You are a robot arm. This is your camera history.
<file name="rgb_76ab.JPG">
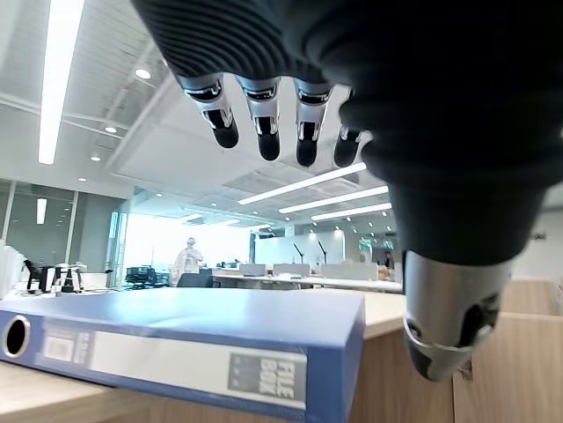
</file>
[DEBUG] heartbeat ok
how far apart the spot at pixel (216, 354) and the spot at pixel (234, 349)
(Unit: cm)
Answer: 1.0 centimeters.
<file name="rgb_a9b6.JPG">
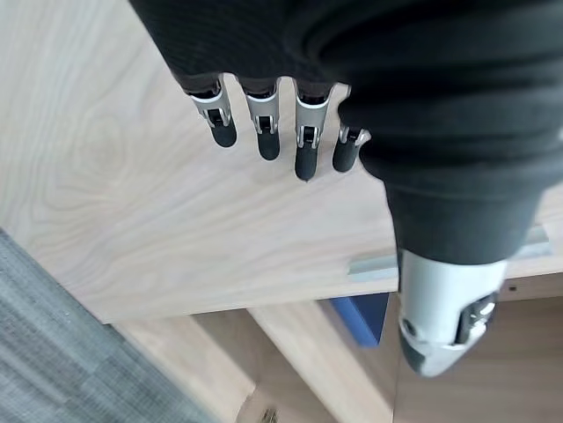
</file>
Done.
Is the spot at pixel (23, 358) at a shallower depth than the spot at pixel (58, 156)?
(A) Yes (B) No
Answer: B
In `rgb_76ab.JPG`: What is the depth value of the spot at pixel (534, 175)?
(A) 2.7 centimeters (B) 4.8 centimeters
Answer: B
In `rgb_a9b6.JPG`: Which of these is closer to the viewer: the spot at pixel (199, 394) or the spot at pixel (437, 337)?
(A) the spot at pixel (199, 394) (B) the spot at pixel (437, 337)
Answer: B
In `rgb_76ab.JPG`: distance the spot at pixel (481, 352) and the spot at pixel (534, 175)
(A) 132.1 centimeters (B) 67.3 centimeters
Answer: B
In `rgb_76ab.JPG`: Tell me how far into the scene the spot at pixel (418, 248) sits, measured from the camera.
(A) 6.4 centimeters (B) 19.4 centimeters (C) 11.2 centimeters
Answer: A
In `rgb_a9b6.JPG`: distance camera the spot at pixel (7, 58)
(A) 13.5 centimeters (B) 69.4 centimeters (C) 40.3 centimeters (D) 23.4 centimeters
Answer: D
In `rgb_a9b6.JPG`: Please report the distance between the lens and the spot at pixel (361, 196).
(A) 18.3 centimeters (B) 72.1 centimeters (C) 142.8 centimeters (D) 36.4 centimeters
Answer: A
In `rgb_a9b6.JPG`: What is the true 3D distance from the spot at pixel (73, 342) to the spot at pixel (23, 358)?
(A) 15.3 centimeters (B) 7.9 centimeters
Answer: B
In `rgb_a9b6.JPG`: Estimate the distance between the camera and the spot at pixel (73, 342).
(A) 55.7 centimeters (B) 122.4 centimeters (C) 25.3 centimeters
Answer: A
